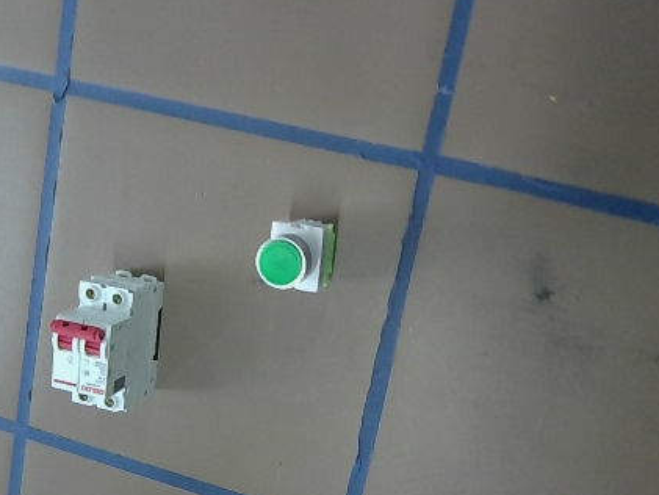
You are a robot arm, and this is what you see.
Grasp planning: width of the button at 290,257? Roughly is fine. Answer in a sentence. The estimated width of the button at 290,257 is 1 inch.
What is the depth value of the white circuit breaker at 111,340? Roughly is fine. Answer in a sentence. The white circuit breaker at 111,340 has a depth from the camera of 16 inches.
Based on this photo, what's the distance between the white circuit breaker at 111,340 and the button at 290,257? Roughly is fine. Answer in a sentence. The estimated distance from the button at 290,257 to the white circuit breaker at 111,340 is 5 inches.
